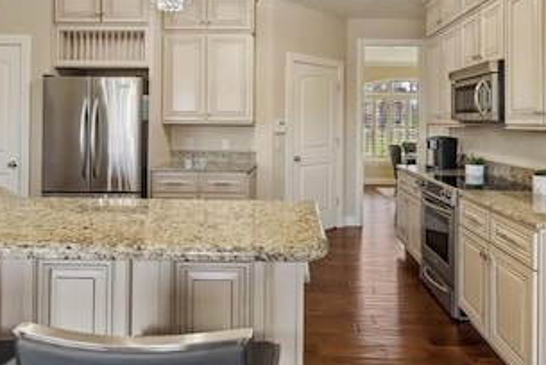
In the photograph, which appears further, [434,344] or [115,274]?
[434,344]

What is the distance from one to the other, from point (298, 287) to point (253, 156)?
3438 mm

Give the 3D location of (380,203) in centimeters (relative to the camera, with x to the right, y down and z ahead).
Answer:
(184, 29, 793)

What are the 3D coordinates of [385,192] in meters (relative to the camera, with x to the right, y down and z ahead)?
(2.24, 0.13, 9.15)

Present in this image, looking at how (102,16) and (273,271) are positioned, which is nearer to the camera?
(273,271)

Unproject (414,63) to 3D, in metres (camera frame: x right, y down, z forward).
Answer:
(3.05, -2.60, 9.57)

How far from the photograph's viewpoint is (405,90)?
10.1 metres

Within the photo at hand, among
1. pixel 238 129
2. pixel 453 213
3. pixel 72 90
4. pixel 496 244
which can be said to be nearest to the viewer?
pixel 496 244

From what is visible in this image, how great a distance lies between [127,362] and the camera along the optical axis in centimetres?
81

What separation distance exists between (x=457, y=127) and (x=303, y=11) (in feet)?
6.73

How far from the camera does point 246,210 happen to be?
1455mm

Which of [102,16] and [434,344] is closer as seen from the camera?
[434,344]

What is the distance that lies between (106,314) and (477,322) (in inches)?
85.9

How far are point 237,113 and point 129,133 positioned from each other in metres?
1.02

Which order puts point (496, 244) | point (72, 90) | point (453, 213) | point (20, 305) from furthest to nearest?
point (72, 90), point (453, 213), point (496, 244), point (20, 305)

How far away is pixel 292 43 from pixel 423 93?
1.62m

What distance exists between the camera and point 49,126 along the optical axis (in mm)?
3966

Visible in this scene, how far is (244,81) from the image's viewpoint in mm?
4381

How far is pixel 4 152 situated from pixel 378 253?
11.8 ft

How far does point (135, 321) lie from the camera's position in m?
1.43

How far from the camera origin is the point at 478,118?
10.7 ft

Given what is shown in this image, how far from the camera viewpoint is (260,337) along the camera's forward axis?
1408mm

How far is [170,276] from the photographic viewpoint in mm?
1401
